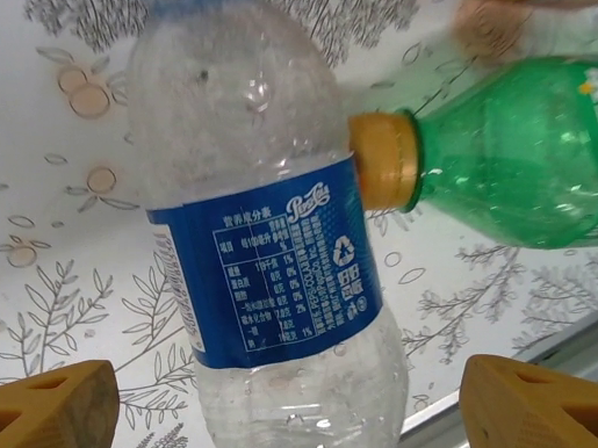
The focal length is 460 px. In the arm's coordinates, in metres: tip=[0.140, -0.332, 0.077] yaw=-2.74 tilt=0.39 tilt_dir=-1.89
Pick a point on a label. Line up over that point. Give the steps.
Label: at (269, 265)
Spot straight below the gripper: (275, 355)
Error right in the picture ≈ 0.000 m
Error up in the picture ≈ 0.022 m
Picture right, in the arm's axes = (cos(yaw), sin(yaw)) = (cos(-2.74), sin(-2.74)) = (-0.920, -0.391)
Picture up, in the arm's axes = (-sin(yaw), cos(yaw)) = (0.391, -0.920)
Move = error right × picture right + error up × picture up = 0.000 × (-0.920, -0.391) + 0.022 × (0.391, -0.920) = (0.009, -0.020) m
Goal = tip + move = (0.140, -0.332) + (0.009, -0.020) = (0.149, -0.352) m
Distance to move = √(0.009² + (-0.020)²) = 0.022 m
Lined up to begin with (within 0.02 m)? 0.022 ≥ 0.02, so no
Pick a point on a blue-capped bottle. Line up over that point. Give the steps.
Blue-capped bottle: at (239, 123)
Spot straight below the gripper: (275, 355)
Error right in the picture ≈ -0.005 m
Error up in the picture ≈ 0.052 m
Picture right, in the arm's axes = (cos(yaw), sin(yaw)) = (cos(-2.74), sin(-2.74)) = (-0.920, -0.391)
Picture up, in the arm's axes = (-sin(yaw), cos(yaw)) = (0.391, -0.920)
Move = error right × picture right + error up × picture up = -0.005 × (-0.920, -0.391) + 0.052 × (0.391, -0.920) = (0.025, -0.046) m
Goal = tip + move = (0.140, -0.332) + (0.025, -0.046) = (0.165, -0.378) m
Distance to move = √(0.025² + (-0.046)²) = 0.052 m
Lined up to begin with (within 0.02 m)? 0.052 ≥ 0.02, so no
